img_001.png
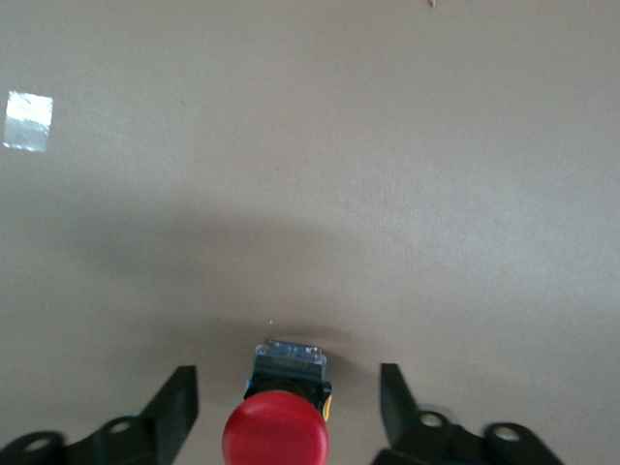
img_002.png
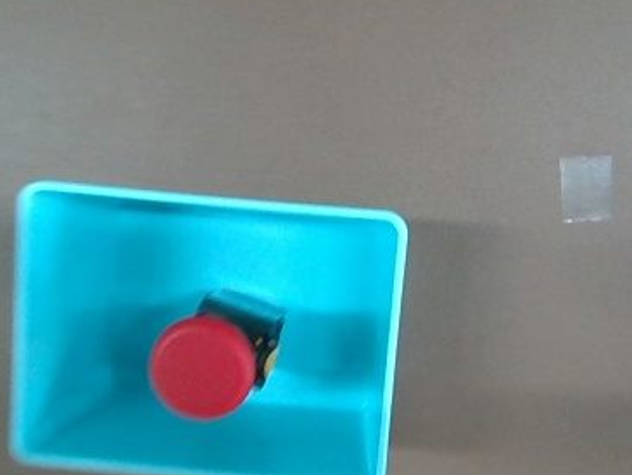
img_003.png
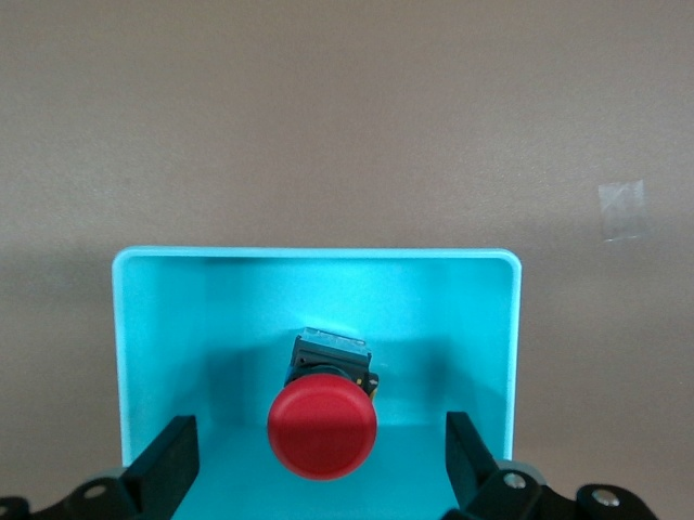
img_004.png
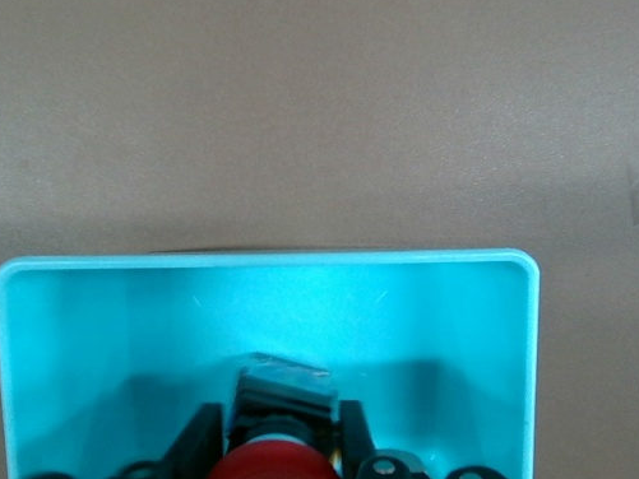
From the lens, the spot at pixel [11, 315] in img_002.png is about 0.334 m away.
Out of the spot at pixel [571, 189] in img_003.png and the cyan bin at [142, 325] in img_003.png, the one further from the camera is the spot at pixel [571, 189] in img_003.png.
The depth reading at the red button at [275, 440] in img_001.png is 0.133 m.
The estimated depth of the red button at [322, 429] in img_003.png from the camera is 0.145 m.
